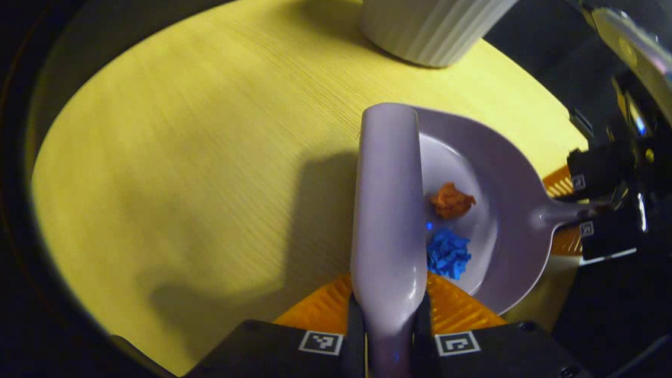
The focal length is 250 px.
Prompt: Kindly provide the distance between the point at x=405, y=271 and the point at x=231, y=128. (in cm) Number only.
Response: 17.6

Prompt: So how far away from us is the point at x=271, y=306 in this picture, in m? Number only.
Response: 0.155

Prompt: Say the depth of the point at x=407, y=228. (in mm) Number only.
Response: 109

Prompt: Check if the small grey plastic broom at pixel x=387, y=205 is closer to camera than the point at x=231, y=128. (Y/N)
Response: Y

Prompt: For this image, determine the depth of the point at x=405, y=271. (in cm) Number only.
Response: 10.2

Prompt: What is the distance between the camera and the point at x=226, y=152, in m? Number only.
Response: 0.180

